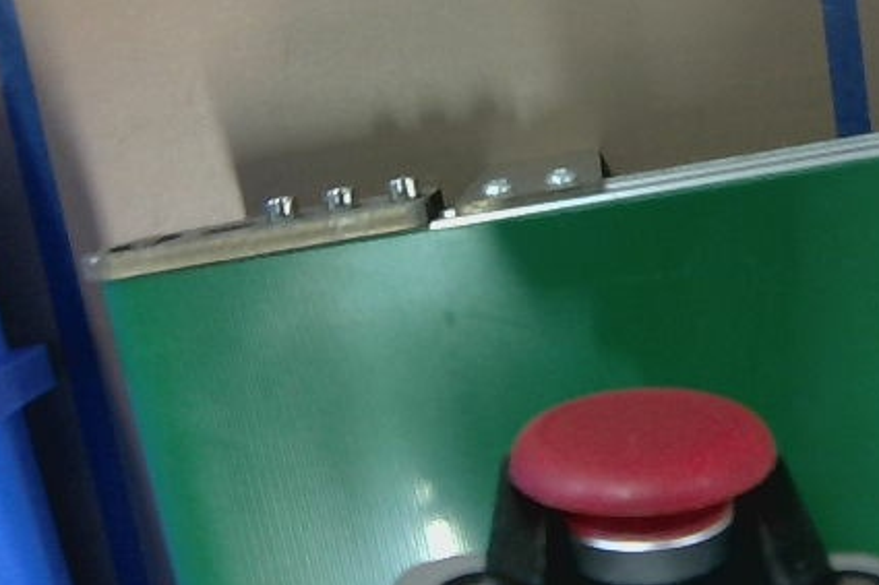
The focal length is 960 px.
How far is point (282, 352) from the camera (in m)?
0.220
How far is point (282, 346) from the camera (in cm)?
22.0
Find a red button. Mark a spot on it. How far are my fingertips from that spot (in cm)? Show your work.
Where the fingertips would meet: pixel (656, 511), depth ≈ 16.0 cm
Red button: pixel (648, 451), depth ≈ 14.0 cm
Forward = object depth - fingertip depth = 14.0 - 16.0 = -2.0 cm
Right of the fingertips ≈ -0.3 cm
Down from the fingertips ≈ -1.6 cm
Distance = √(forward² + right² + down²) = √((-2.0)² + (-0.3)² + (-1.6)²) = 2.6 cm
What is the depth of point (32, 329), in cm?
29.0
